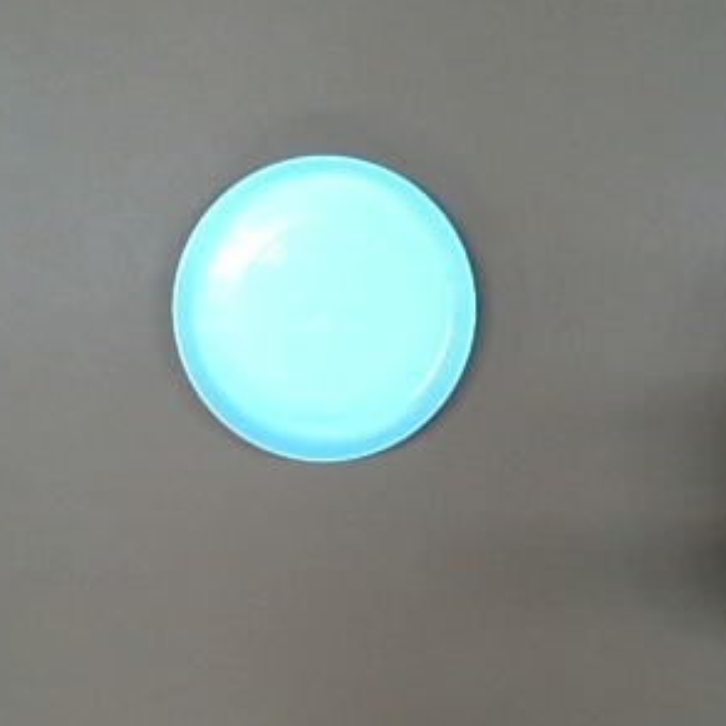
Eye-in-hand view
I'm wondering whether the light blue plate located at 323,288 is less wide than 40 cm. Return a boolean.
true
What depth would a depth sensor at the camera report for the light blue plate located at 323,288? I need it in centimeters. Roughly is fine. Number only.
60
